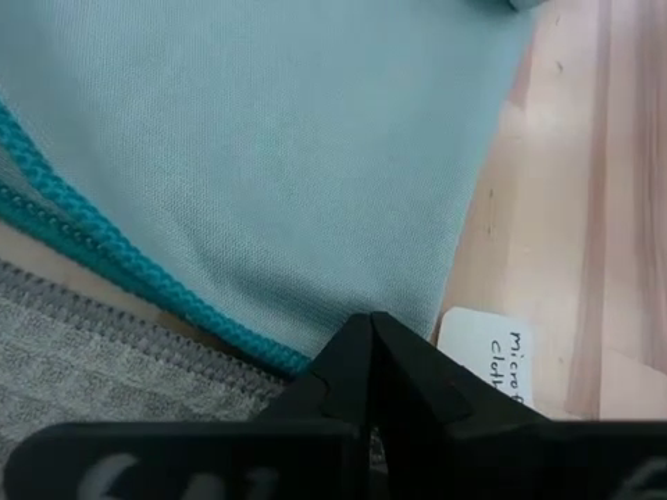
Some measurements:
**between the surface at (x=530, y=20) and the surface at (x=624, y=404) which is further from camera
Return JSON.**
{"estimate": "surface at (x=530, y=20)"}

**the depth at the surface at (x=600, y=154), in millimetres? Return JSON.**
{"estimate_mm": 179}

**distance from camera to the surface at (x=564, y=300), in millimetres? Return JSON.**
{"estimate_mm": 148}

